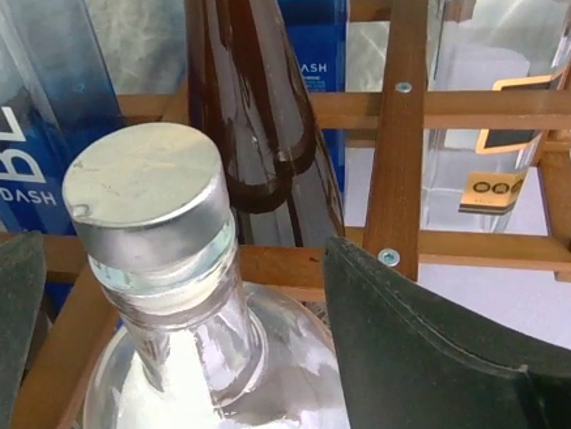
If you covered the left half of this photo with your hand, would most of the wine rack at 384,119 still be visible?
yes

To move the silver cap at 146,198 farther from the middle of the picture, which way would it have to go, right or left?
left

